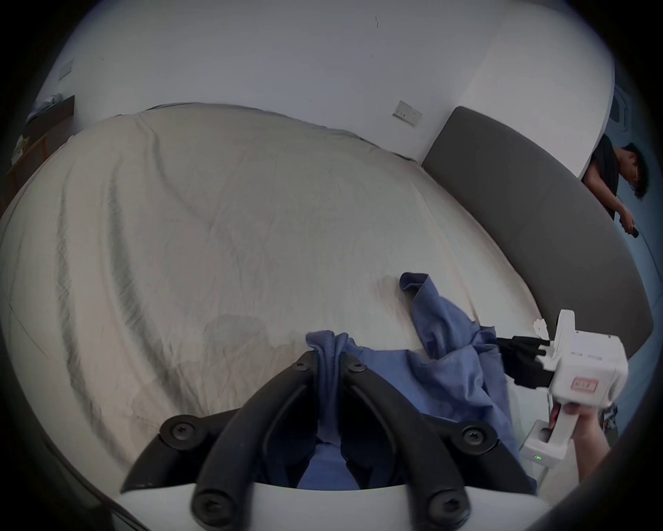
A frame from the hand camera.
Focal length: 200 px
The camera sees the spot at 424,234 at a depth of 382 millimeters.
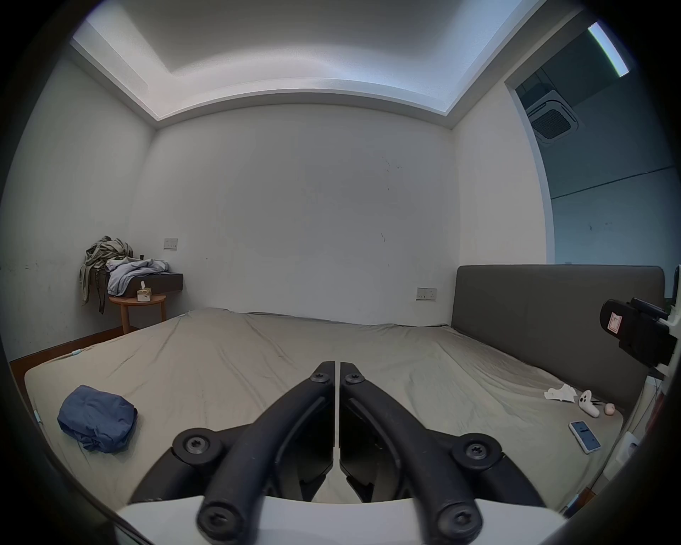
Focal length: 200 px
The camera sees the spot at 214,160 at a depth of 1368 millimeters.
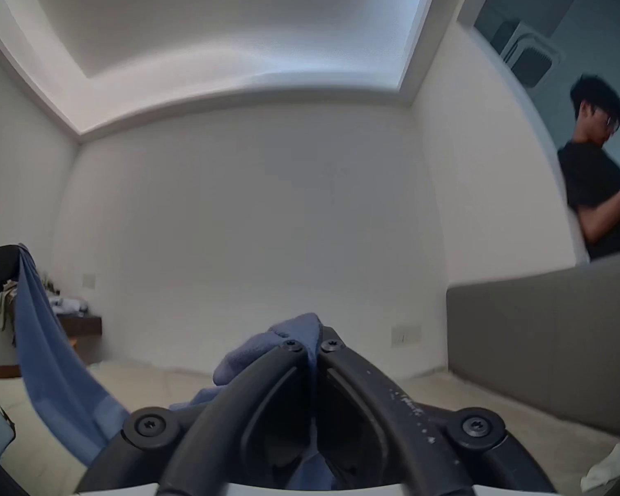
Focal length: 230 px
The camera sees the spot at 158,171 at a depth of 1406 millimeters.
